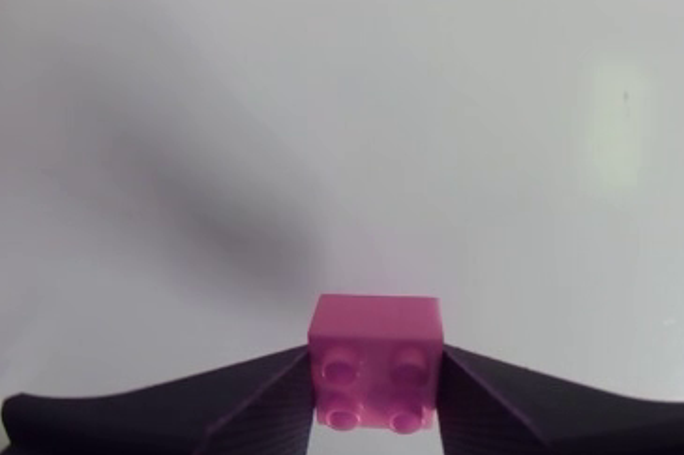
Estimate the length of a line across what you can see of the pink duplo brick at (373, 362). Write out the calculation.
Real span: about 3.2 cm
Endpoints: (370, 426), (378, 297)
Span in the image = sqrt((378 - 370)^2 + (426 - 297)^2) = 129 px
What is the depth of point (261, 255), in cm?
13.6
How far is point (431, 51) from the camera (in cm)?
11.6
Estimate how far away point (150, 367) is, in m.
0.15
